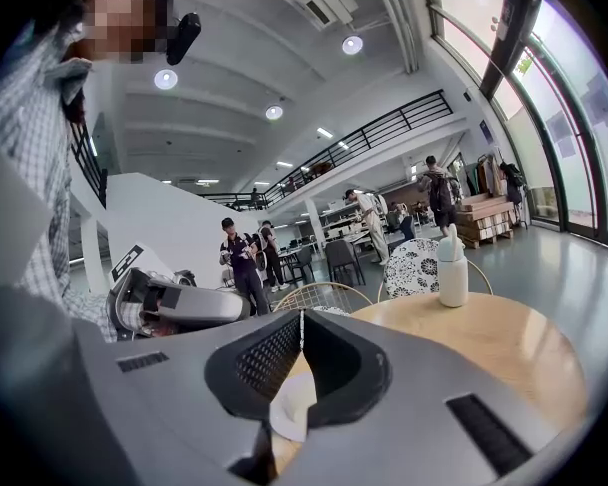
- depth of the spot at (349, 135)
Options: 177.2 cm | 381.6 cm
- 381.6 cm
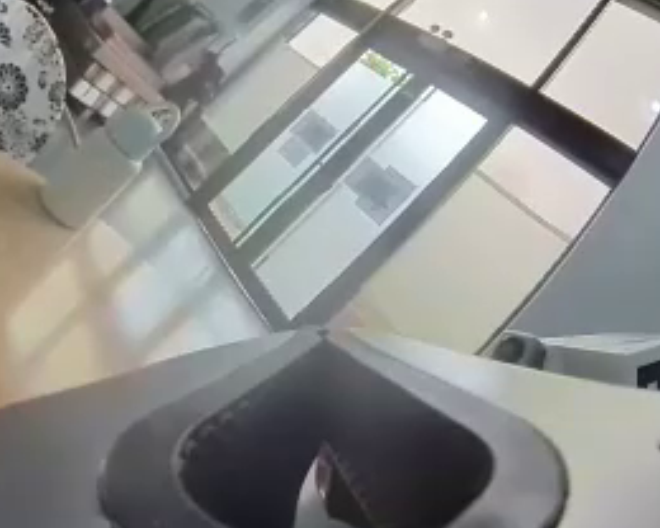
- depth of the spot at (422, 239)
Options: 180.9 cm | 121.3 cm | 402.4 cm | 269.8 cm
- 269.8 cm
